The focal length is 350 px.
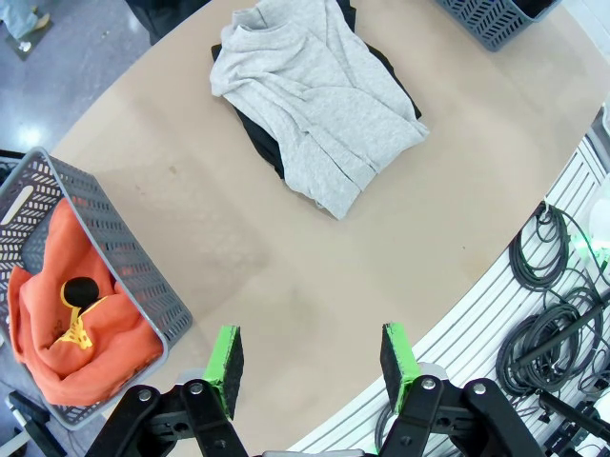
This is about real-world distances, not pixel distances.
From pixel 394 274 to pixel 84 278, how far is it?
403mm

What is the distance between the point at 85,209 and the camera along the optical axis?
1.163 ft

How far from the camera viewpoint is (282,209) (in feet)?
1.48

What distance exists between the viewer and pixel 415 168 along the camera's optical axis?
1.491ft

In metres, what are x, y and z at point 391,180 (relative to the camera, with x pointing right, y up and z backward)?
(0.119, 0.067, -0.453)

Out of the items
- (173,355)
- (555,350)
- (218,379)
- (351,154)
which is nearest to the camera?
(218,379)

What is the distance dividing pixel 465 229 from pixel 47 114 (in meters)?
1.83

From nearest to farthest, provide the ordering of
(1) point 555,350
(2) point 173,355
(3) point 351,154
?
(3) point 351,154, (2) point 173,355, (1) point 555,350

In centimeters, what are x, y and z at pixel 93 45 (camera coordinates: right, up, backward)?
(-105.5, 93.3, -132.9)

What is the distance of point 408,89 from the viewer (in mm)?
457

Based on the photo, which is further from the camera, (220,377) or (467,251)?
(467,251)

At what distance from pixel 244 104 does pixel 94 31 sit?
1.61 meters

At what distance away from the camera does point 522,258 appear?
58.8 cm

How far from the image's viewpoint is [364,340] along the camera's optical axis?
17.68 inches

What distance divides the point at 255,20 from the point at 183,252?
33.7cm

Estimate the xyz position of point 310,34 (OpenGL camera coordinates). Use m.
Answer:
(0.009, 0.251, -0.394)

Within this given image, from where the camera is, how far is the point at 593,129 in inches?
23.89

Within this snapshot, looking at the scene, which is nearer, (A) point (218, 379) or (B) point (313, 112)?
(A) point (218, 379)

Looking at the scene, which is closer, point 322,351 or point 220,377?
point 220,377

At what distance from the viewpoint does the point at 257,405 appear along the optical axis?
1.460ft

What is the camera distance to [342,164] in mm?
400

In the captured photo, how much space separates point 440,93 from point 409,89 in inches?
1.99

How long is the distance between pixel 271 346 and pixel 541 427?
712 millimetres
